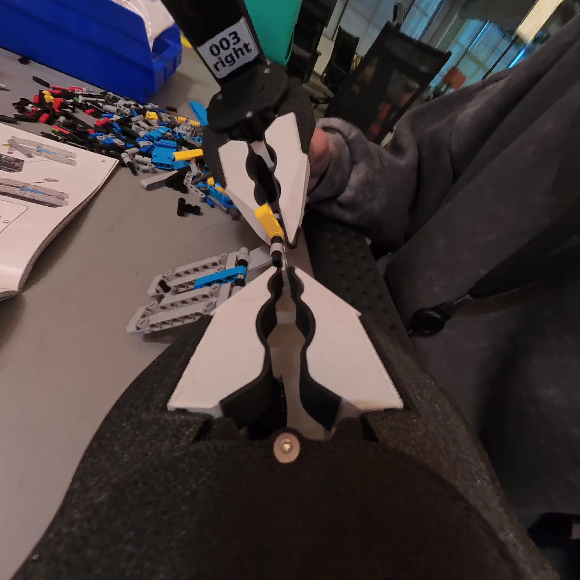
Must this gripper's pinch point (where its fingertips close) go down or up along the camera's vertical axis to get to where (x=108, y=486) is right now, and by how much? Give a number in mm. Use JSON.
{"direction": "down", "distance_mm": 54}

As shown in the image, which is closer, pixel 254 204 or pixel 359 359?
pixel 359 359

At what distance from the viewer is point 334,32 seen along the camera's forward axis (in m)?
4.75

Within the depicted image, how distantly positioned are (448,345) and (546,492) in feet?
0.40

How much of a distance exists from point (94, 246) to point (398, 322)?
30.3 cm

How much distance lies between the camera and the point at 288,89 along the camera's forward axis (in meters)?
0.18

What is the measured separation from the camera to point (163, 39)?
447 mm

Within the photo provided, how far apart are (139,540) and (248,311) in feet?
0.21

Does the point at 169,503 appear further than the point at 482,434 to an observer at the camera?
No

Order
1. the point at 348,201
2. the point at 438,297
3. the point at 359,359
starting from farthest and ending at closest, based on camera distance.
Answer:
the point at 348,201 → the point at 438,297 → the point at 359,359

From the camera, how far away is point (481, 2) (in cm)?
427.2

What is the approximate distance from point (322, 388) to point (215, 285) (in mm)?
111

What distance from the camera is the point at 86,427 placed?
13.5 cm

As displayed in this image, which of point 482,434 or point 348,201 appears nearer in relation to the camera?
point 482,434

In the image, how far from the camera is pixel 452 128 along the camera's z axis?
30.7 cm

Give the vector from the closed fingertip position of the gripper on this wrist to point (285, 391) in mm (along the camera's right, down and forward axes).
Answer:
(-4, 95, 41)

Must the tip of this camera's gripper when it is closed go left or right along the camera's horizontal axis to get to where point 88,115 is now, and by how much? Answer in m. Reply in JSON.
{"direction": "left", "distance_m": 0.252}

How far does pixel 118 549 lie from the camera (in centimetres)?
3.9

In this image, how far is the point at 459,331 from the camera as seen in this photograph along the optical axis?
0.26 meters

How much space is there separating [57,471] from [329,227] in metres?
0.34

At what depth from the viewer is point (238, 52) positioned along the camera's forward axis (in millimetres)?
186

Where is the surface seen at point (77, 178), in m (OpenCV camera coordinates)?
(-0.204, -0.107, 0.233)

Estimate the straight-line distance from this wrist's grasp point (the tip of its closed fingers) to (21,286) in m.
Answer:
0.18

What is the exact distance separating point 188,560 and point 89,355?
162 millimetres

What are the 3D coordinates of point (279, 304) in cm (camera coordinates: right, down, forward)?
(-1.1, 1.5, 24.8)

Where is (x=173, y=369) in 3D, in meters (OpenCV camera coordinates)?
(-0.035, 0.024, 0.073)

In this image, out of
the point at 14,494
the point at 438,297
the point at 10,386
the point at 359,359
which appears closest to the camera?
the point at 359,359
